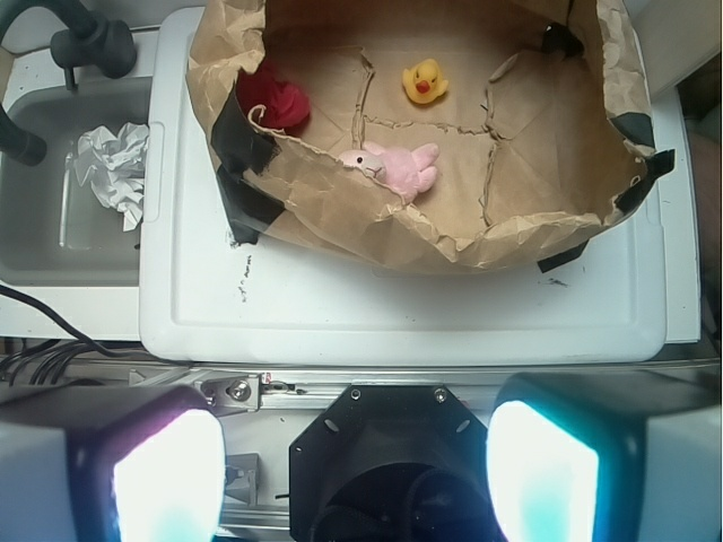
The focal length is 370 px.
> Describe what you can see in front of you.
Your gripper is in front of a white surface with an open brown paper container holding a yellow rubber duck, a pink plush toy and a red item, beside a grey sink with crumpled white paper in it.
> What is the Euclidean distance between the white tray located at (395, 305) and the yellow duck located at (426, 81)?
16.7 cm
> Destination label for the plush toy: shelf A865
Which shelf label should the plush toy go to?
Shelf A865
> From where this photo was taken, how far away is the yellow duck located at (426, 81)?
26.9 cm
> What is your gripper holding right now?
Nothing
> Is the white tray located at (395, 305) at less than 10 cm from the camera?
No
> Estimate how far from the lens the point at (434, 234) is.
15.3 cm
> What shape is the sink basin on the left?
The sink basin is roughly rectangular with rounded corners.
